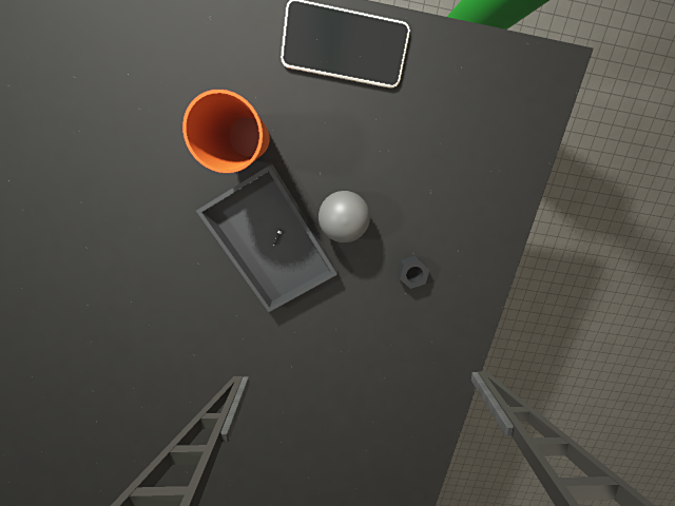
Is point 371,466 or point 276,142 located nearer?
point 276,142

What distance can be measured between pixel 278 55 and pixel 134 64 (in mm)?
175

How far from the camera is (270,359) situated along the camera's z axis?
0.53 metres

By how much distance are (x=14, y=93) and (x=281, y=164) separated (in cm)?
33.2

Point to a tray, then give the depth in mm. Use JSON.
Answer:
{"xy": [256, 234], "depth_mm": 461}

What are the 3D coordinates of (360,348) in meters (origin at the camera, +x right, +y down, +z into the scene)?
(0.036, 0.152, 0.524)

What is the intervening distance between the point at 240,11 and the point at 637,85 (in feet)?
4.09

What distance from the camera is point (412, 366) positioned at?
536 millimetres

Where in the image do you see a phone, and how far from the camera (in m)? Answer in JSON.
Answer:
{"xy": [344, 43], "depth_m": 0.391}

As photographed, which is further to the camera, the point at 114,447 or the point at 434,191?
the point at 114,447

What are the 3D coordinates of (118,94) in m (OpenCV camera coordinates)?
(-0.271, -0.196, 0.407)

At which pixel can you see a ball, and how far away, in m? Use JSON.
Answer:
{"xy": [344, 216], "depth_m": 0.393}

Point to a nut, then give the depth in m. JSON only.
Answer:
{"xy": [416, 278], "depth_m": 0.481}

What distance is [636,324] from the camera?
1273 mm

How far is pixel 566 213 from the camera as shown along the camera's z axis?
1135 mm

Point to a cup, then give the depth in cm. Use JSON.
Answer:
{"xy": [224, 131], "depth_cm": 40.4}

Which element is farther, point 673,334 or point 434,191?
point 673,334

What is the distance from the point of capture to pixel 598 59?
99.6 centimetres

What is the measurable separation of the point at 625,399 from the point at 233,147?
71.21 inches

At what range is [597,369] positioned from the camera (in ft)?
4.36

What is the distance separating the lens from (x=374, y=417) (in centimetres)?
56.5

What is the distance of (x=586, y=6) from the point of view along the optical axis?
0.95m
